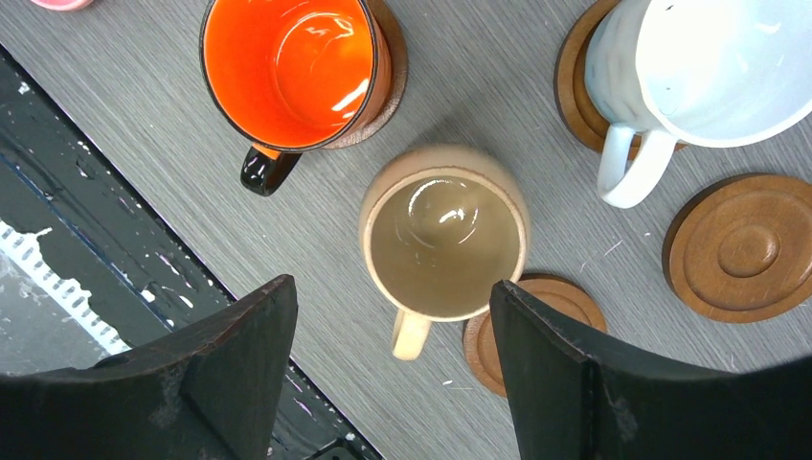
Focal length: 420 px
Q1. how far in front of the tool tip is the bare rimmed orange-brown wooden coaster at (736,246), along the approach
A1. 9.9 centimeters.

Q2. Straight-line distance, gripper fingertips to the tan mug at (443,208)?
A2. 15.7 centimeters.

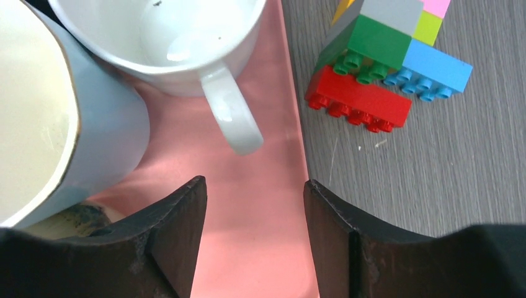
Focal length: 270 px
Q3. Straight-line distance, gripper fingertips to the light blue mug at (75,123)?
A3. 9.1 centimeters.

